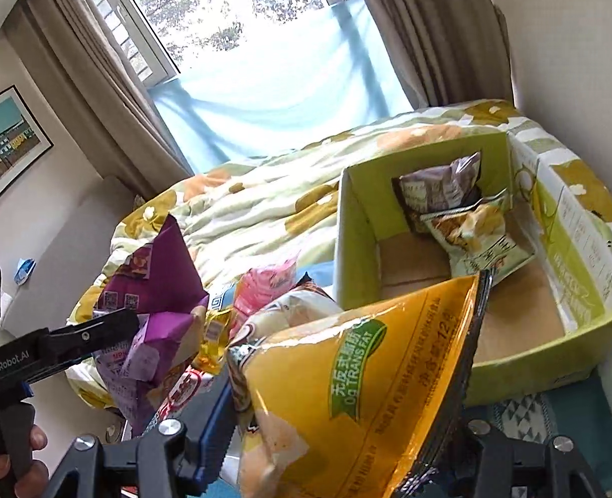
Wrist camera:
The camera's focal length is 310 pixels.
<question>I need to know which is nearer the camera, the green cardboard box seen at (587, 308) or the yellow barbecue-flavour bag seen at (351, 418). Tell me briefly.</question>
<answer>Should be the yellow barbecue-flavour bag.</answer>
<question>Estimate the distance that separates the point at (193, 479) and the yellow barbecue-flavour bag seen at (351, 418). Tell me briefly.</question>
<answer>Around 1.8 in, point to point.</answer>
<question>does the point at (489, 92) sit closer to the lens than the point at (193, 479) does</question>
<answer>No.</answer>
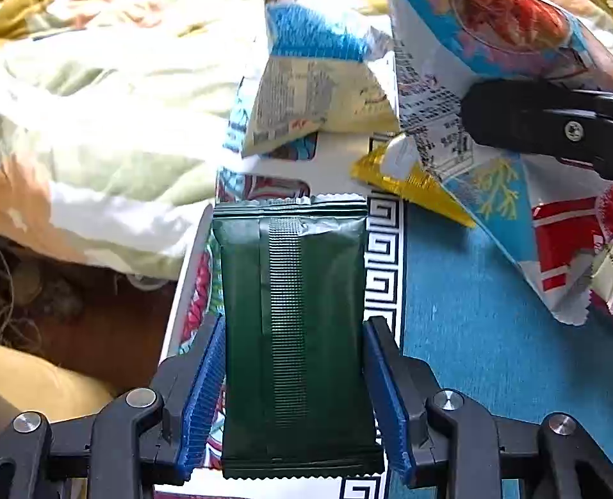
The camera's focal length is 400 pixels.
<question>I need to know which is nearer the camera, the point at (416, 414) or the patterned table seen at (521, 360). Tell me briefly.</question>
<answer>Should be the point at (416, 414).</answer>
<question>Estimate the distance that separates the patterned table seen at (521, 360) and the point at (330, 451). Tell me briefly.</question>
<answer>Around 7.1 in, point to point.</answer>
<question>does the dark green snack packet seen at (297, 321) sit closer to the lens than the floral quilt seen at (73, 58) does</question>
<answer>Yes.</answer>
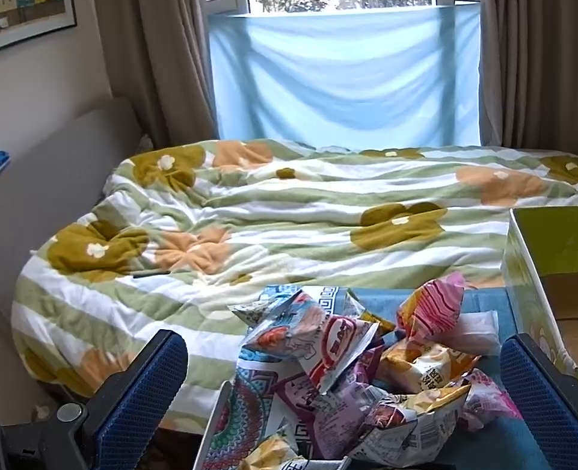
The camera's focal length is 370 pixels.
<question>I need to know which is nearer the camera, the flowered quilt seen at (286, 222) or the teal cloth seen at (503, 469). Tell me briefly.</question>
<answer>Should be the teal cloth.</answer>
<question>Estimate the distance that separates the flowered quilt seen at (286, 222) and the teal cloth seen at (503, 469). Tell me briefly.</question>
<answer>Around 38.7 in, point to point.</answer>
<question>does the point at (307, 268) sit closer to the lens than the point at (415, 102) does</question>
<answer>Yes.</answer>
